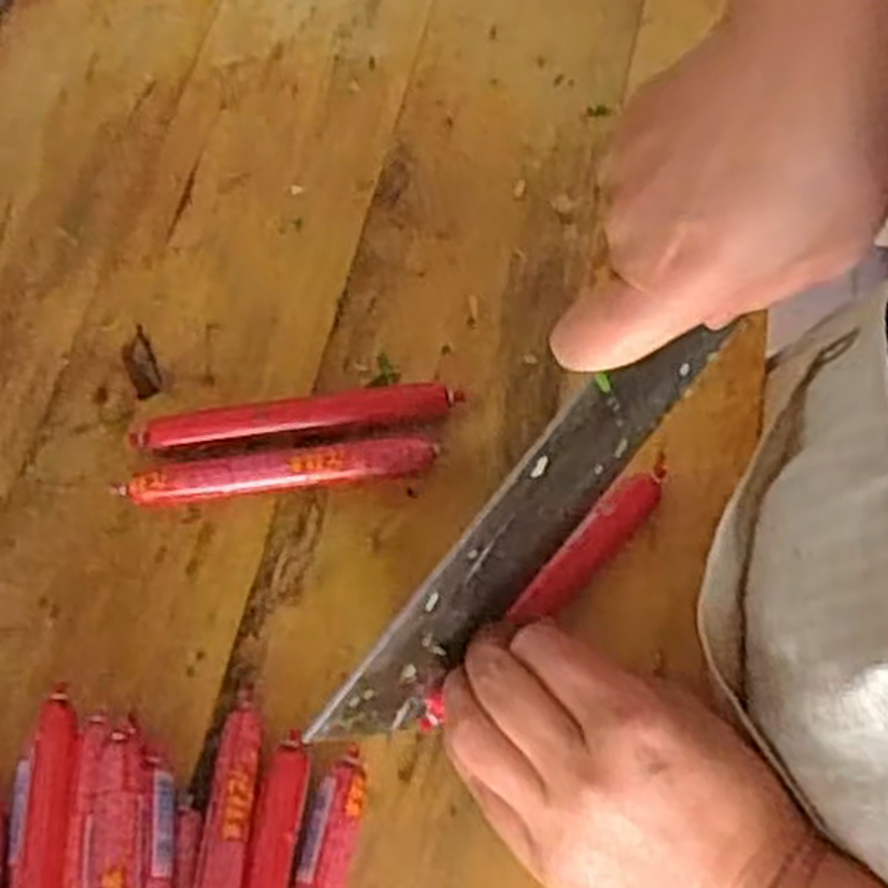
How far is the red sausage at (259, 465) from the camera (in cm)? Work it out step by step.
Edges: (118, 489), (438, 450)
True span ≈ 13.9 cm
Apparent span = √((438 - 118)² + (489 - 450)²) = 322 px
Focal length ≈ 1070 px
Depth = focal length × true span / apparent span = 1070 × 13.9 / 322 = 46.2 cm
